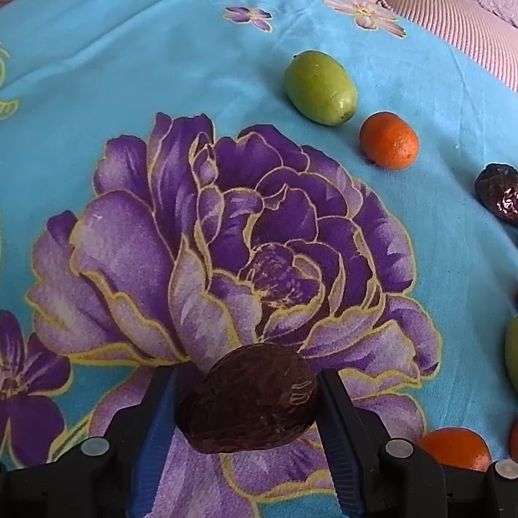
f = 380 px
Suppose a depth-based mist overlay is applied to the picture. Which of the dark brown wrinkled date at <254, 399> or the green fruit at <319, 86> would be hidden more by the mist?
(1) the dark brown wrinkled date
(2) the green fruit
2
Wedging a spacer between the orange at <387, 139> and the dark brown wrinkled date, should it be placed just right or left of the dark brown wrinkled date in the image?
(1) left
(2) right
2
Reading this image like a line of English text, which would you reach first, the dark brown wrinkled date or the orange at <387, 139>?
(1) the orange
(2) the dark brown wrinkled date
2
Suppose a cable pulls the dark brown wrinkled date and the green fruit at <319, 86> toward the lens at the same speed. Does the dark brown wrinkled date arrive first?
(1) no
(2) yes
2
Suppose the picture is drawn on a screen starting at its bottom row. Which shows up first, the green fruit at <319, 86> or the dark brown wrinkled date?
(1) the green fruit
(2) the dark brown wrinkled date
2
